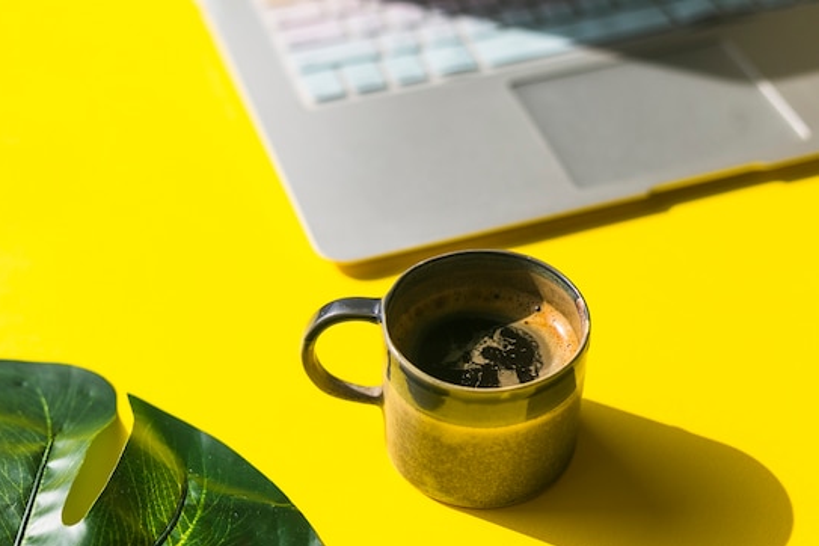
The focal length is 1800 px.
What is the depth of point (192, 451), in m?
0.649
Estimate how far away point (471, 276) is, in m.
0.640
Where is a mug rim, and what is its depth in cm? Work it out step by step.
Pixel: (489, 389)
Endpoints: (380, 325), (590, 322)
Size in pixels = sqrt((590 - 380)^2 + (325 - 322)^2) = 210 px
Physical size: about 7.2 cm
Distance = focal length * physical size / size in pixels = 1800 * 7.2 / 210 = 61.7 cm
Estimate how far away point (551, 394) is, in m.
0.596
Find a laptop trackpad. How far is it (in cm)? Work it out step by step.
Pixel: (661, 116)
Endpoints: (534, 119), (791, 110)
Size in pixels = sqrt((791 - 534)^2 + (119 - 110)^2) = 257 px
Physical size: about 11.1 cm
Distance = focal length * physical size / size in pixels = 1800 * 11.1 / 257 = 77.7 cm
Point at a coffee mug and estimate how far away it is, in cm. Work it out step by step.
Pixel: (471, 374)
Endpoints: (411, 269), (543, 489)
Size in pixels = sqrt((543 - 411)^2 + (489 - 269)^2) = 257 px
Physical size: about 9.0 cm
Distance = focal length * physical size / size in pixels = 1800 * 9.0 / 257 = 63.0 cm
